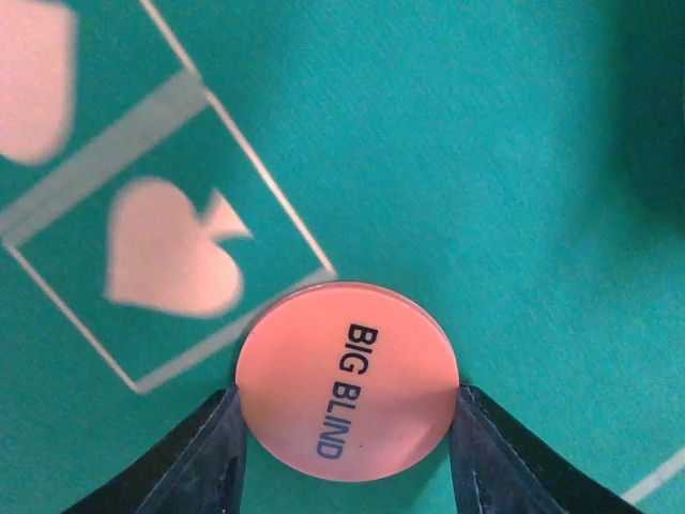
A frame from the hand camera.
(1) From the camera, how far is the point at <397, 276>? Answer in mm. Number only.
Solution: 87
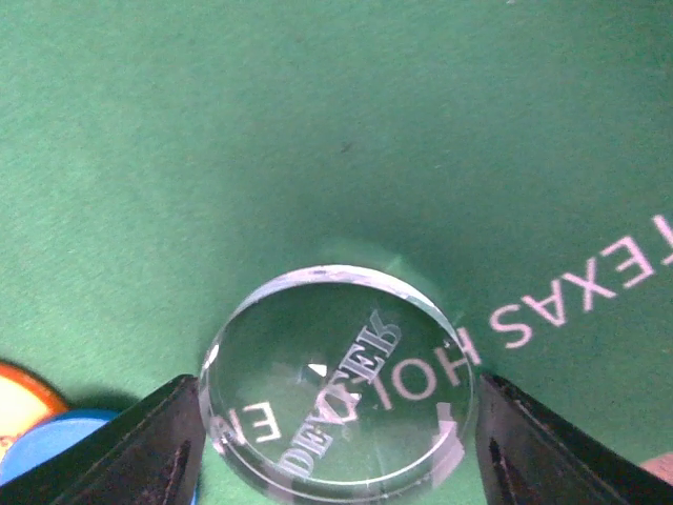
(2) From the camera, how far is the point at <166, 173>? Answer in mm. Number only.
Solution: 85
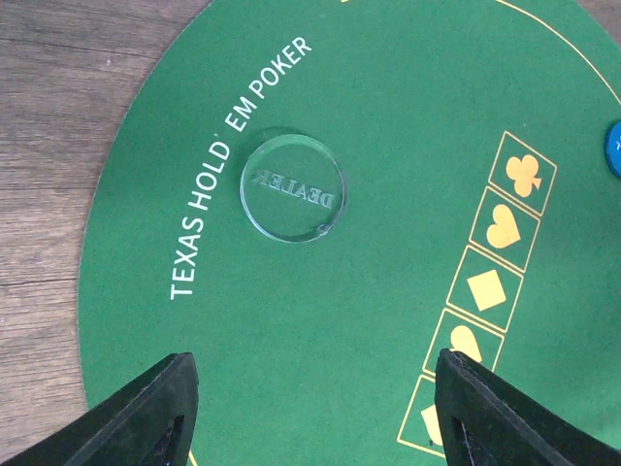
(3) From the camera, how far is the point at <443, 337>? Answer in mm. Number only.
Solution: 247
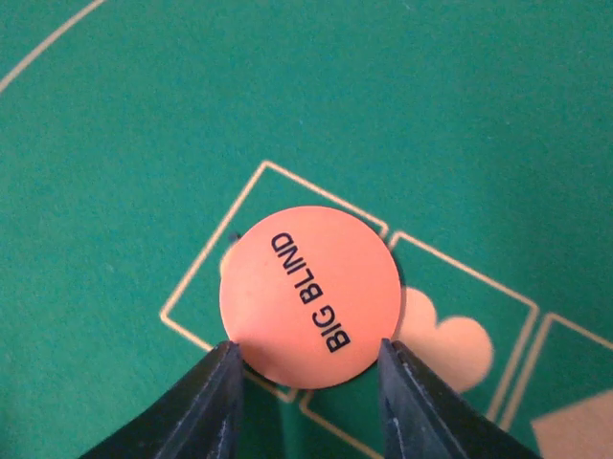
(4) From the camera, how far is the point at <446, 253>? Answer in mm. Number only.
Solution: 105
